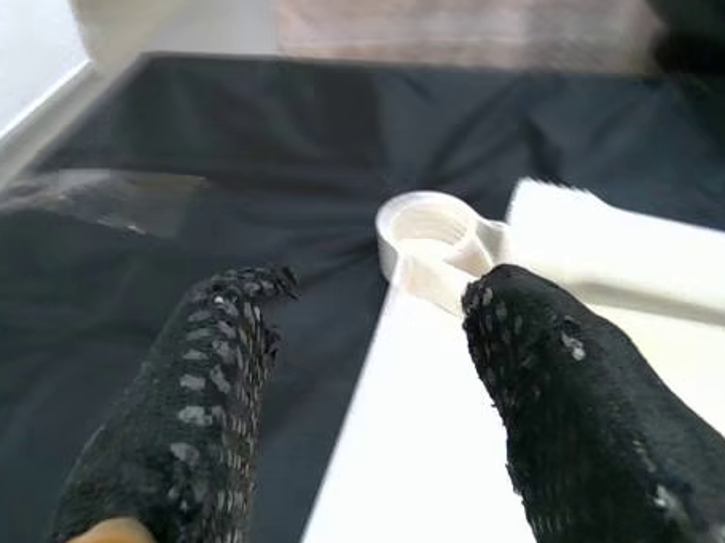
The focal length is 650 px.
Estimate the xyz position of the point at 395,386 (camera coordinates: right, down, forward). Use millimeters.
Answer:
(14, 50, 285)

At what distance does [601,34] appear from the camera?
2.595 ft

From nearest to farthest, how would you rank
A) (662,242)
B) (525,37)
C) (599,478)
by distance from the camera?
1. (599,478)
2. (662,242)
3. (525,37)

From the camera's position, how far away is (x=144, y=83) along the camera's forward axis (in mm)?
575

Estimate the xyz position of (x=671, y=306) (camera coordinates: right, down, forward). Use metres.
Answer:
(0.139, 0.015, 0.303)

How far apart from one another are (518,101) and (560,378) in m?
0.47

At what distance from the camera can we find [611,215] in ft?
0.99

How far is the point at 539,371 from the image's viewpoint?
7.8cm

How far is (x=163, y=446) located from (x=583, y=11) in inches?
33.10

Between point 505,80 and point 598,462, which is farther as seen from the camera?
point 505,80

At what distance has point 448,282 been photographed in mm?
320

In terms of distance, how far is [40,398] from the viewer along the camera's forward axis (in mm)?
326

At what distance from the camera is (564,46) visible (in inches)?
32.02

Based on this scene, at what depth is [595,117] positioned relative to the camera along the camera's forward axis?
483mm

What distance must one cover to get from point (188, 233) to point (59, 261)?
0.280 feet

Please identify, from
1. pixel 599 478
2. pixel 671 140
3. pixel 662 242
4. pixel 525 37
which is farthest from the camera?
pixel 525 37

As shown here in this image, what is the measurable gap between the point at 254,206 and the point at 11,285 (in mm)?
162

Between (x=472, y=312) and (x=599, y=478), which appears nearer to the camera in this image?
(x=599, y=478)

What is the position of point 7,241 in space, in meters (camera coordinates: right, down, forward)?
(-0.243, -0.021, 0.420)

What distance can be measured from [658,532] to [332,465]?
0.763 ft

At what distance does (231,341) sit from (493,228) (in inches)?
12.05

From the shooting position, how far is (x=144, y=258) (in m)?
0.40

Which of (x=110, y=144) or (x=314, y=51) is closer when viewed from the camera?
(x=110, y=144)
